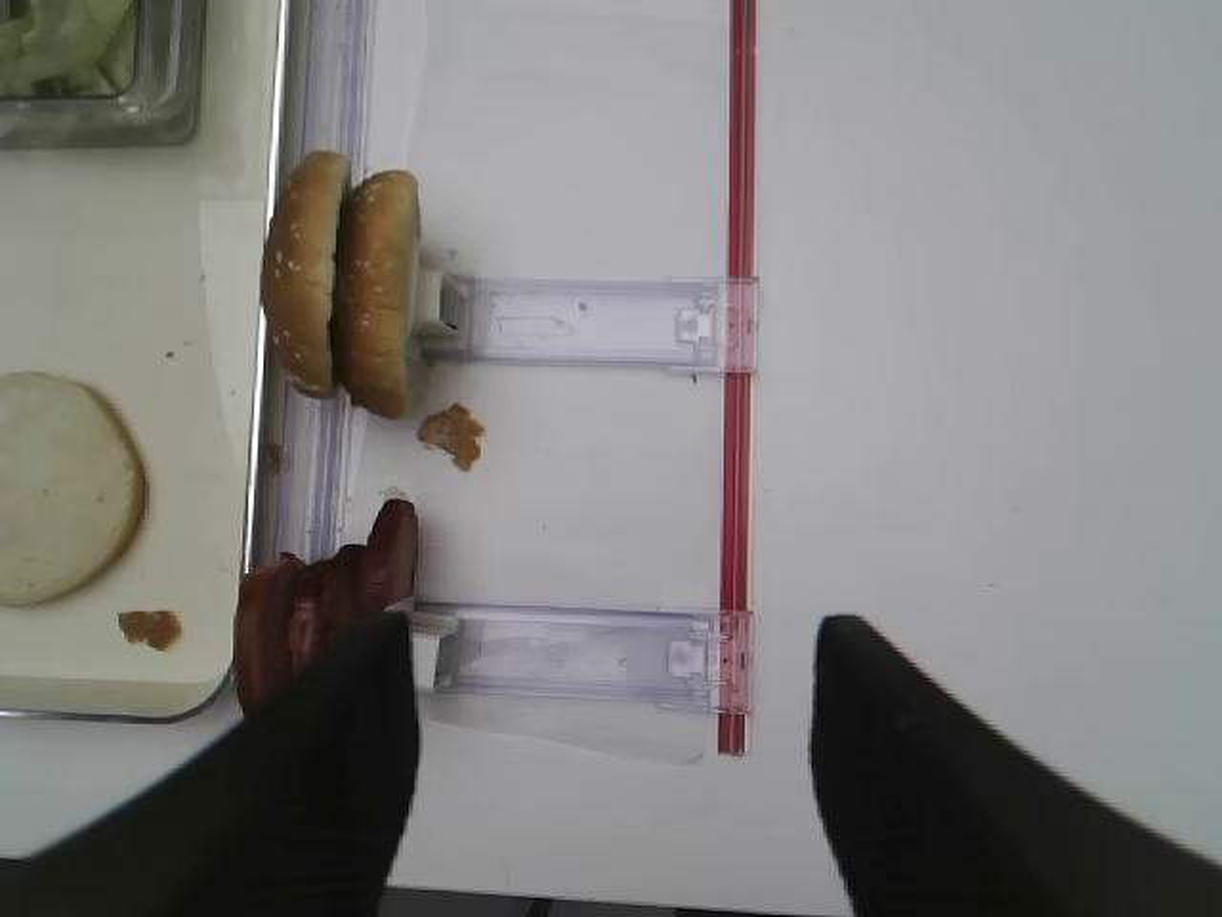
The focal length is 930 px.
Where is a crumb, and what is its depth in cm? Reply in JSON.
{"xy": [451, 430], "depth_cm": 37.5}
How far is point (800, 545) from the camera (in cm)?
36.3
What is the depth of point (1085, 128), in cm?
37.5
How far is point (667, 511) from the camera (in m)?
0.367
